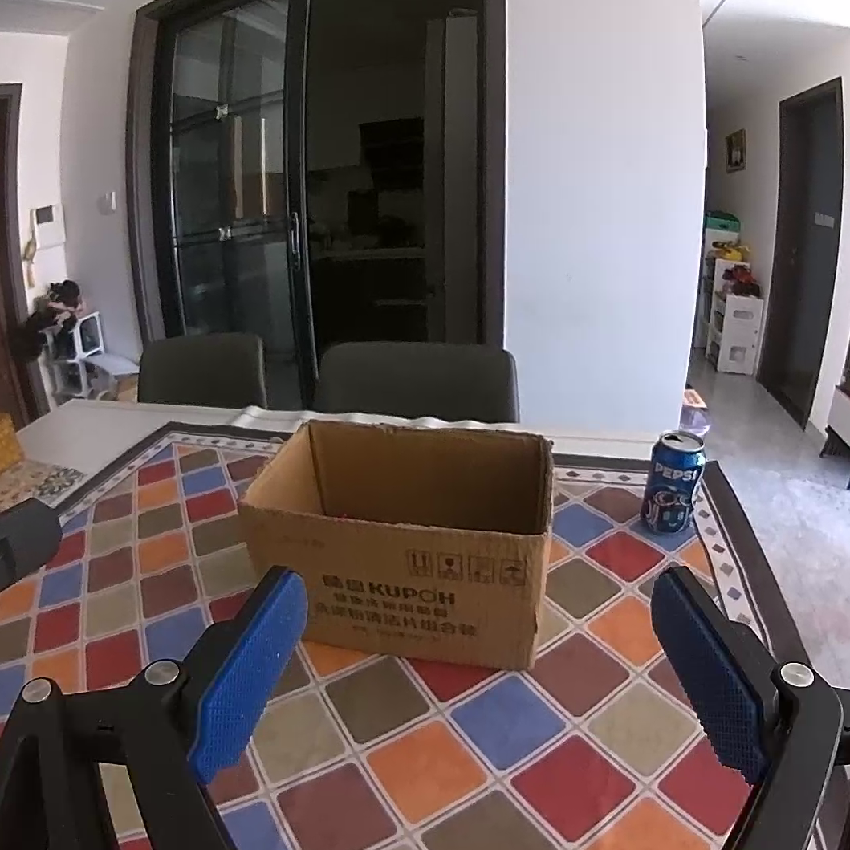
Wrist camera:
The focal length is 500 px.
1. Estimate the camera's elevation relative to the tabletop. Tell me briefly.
The camera is 34.0 cm above the tabletop.
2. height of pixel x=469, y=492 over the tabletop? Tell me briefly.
Relative to the tabletop, the height of pixel x=469, y=492 is 8.8 cm.
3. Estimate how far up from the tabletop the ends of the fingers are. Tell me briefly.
The tool tip's height over the tabletop is 25.2 cm.
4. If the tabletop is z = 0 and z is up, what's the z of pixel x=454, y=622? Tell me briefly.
Relative to the tabletop, the height of pixel x=454, y=622 is 6.1 cm.
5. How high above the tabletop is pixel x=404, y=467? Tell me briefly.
Relative to the tabletop, the height of pixel x=404, y=467 is 11.0 cm.
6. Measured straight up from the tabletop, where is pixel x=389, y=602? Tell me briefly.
Relative to the tabletop, the height of pixel x=389, y=602 is 7.5 cm.
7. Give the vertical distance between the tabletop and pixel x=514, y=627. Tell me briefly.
Measured up from the tabletop, pixel x=514, y=627 is at 6.1 cm.
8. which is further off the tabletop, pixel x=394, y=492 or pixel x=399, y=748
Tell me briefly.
The one that's higher is pixel x=394, y=492.
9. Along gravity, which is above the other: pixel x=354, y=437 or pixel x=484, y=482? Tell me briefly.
Of pixel x=354, y=437 and pixel x=484, y=482, pixel x=354, y=437 is higher.
